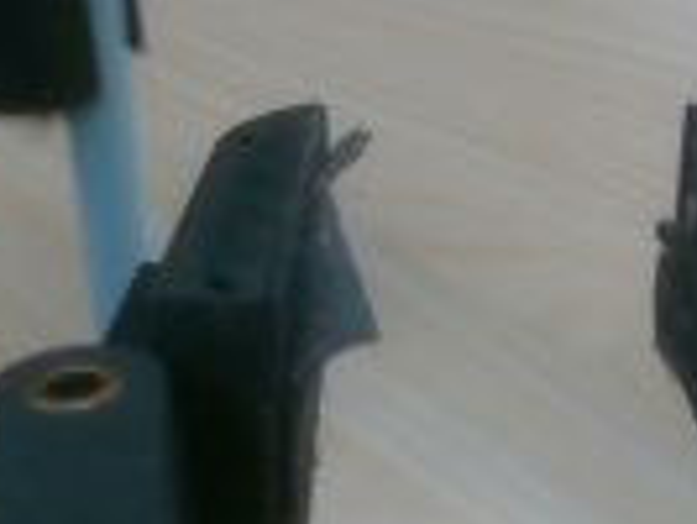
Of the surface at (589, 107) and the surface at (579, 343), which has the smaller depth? The surface at (579, 343).
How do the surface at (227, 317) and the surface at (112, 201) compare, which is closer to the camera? The surface at (227, 317).
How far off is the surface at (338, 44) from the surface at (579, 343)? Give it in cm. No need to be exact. ~18 cm.
